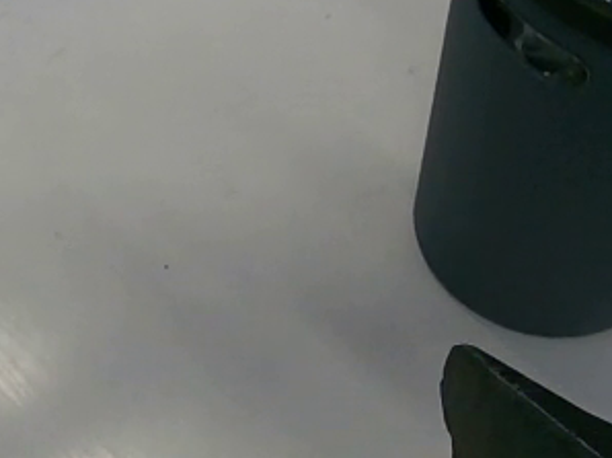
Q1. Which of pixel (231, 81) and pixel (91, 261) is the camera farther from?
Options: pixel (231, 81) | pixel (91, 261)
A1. pixel (231, 81)

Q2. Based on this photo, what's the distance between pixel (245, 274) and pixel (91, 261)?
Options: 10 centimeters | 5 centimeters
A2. 10 centimeters

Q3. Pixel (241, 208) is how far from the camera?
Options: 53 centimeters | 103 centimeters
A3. 53 centimeters

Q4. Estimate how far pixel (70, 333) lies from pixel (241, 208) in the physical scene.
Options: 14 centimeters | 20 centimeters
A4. 14 centimeters

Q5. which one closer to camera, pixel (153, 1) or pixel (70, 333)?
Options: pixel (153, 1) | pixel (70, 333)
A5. pixel (70, 333)

